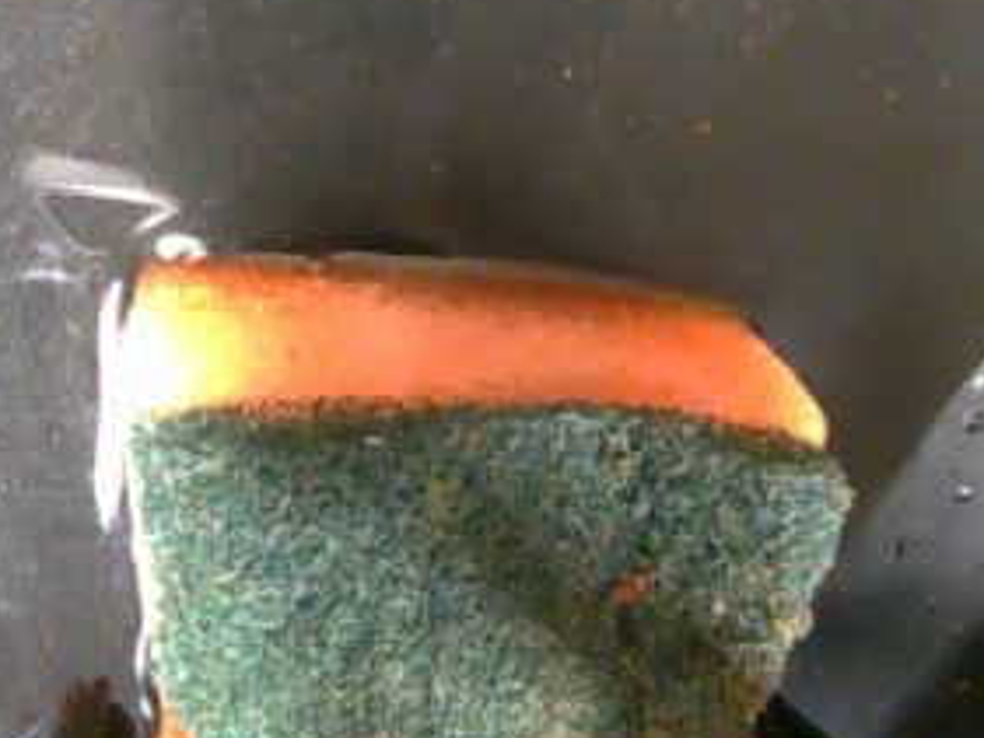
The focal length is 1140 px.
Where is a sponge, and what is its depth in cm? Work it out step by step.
Pixel: (484, 603)
Edge pixels: (141, 617), (810, 617)
Apparent span = 810 − 141 = 669 px
Physical span ≈ 4.8 cm
Distance = focal length × physical span ÷ apparent span = 1140 × 4.8 ÷ 669 = 8.2 cm
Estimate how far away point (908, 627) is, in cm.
12.5
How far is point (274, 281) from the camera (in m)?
0.084
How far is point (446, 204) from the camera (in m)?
0.103
